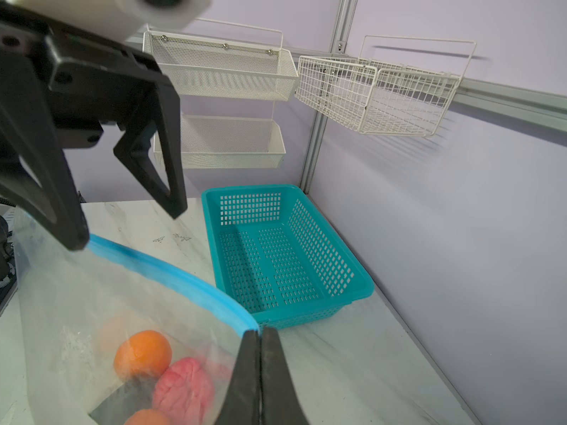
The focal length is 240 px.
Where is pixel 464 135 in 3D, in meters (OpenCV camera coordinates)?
(0.285, -0.116, 0.411)

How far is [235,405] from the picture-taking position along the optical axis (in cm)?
6.1

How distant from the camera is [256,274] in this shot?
0.528m

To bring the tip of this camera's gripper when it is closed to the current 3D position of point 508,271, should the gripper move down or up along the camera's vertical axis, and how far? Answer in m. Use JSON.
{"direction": "down", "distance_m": 0.029}

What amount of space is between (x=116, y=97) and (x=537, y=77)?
466mm

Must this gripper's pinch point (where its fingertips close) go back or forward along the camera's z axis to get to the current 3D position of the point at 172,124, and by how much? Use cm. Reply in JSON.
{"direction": "forward", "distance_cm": 5.4}

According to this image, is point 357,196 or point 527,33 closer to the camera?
point 527,33

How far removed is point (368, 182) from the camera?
0.611 meters

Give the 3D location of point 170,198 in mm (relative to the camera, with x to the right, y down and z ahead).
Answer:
(-76, -9, 152)

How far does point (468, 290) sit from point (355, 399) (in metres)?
0.241

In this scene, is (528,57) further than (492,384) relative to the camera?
No

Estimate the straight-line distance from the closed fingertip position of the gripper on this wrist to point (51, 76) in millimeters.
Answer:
149

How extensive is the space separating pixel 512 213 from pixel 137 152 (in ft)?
1.526

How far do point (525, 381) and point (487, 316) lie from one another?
7.6cm

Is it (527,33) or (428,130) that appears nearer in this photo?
(527,33)

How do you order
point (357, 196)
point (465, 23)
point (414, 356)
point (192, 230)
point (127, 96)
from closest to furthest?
point (127, 96), point (465, 23), point (414, 356), point (192, 230), point (357, 196)

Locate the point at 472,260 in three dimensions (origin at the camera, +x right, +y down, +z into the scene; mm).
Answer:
(293, 69, 412)

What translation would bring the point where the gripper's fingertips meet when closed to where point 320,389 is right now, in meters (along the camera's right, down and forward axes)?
(0.066, 0.206, 0.286)

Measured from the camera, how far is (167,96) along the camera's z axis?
0.150 meters

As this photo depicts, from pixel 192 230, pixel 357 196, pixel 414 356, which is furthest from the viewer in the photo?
pixel 357 196

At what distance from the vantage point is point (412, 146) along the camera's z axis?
0.498 m

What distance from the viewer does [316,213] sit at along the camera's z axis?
1.868ft

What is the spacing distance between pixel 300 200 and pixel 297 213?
3.1 centimetres

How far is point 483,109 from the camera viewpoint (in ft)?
1.260

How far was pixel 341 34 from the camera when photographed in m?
0.646

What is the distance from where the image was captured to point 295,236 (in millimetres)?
631

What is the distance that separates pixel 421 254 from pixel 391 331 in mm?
150
